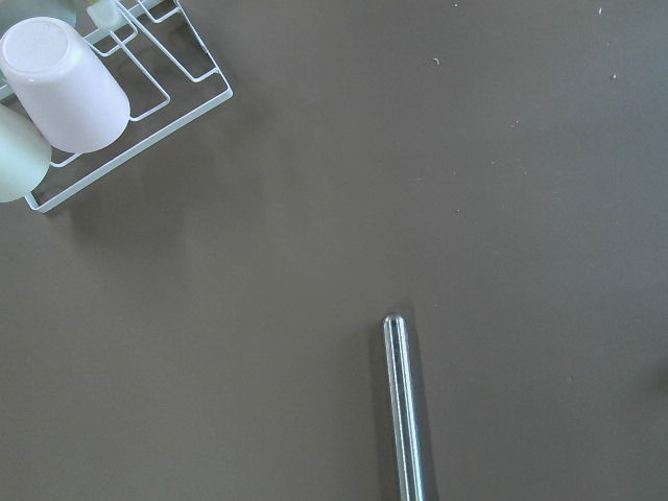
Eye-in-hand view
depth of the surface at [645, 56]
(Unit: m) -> approx. 0.489 m
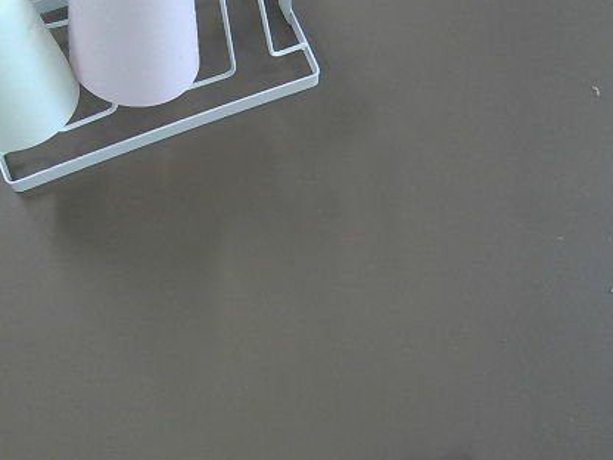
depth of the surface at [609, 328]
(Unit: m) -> approx. 0.460 m
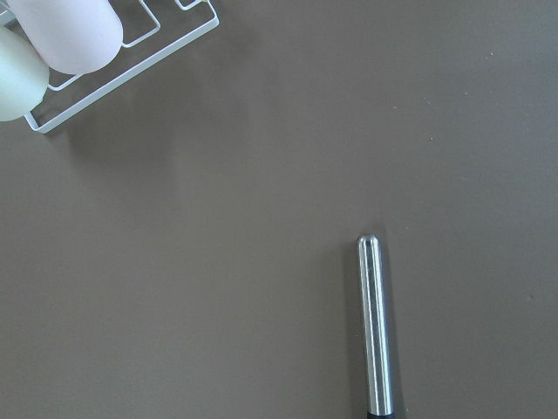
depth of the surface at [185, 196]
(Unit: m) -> approx. 0.430 m
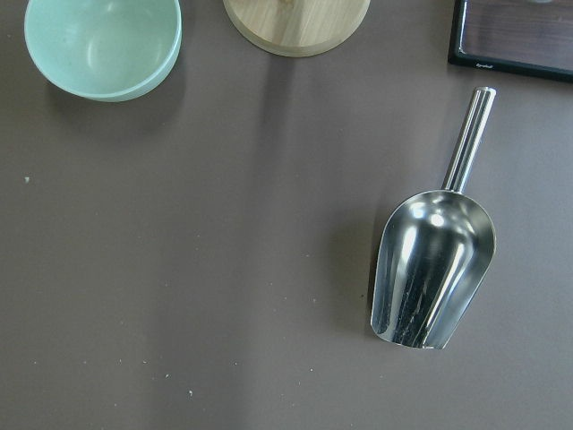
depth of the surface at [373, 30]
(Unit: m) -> approx. 0.415 m
